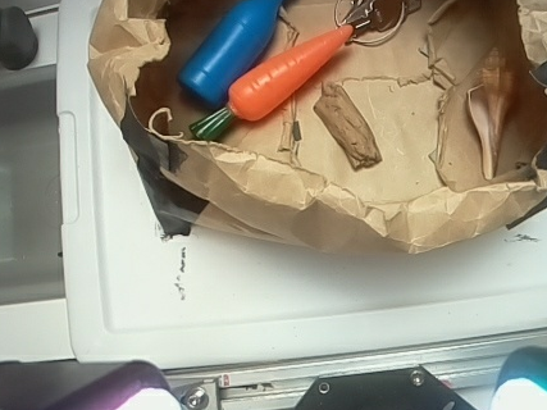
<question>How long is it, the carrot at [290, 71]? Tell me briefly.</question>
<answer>Best guess, 9.9 cm.</answer>
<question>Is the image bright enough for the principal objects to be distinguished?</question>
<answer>Yes, the scene is bright enough for the principal objects to be seen clearly.</answer>
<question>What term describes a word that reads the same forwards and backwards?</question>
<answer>A palindrome</answer>
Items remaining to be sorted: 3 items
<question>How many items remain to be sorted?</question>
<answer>3 items</answer>
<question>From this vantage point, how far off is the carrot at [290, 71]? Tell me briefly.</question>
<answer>28.1 cm or so.</answer>
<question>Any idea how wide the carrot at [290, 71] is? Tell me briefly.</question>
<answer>I'd put it at 2.6 cm.</answer>
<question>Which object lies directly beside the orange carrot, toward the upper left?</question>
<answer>The blue bottle</answer>
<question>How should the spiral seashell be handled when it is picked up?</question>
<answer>Gently, as it may chip or break</answer>
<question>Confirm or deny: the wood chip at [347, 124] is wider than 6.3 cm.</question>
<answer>no</answer>
